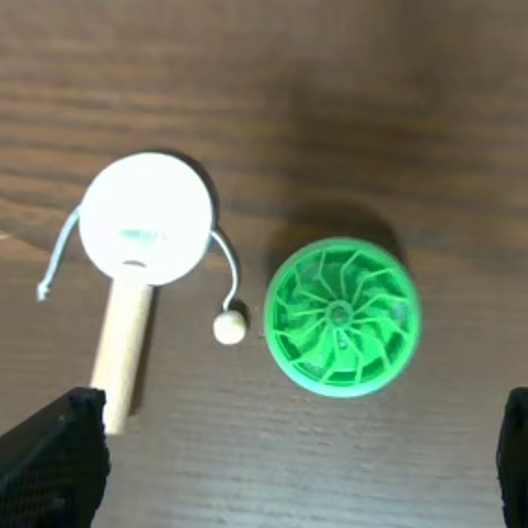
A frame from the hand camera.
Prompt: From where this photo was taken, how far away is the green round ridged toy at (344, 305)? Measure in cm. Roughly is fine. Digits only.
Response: 20

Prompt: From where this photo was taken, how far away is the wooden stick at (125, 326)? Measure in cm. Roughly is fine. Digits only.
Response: 22

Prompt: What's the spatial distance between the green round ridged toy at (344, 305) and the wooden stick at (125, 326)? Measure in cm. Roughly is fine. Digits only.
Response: 8

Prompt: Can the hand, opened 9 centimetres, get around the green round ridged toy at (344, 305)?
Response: Yes

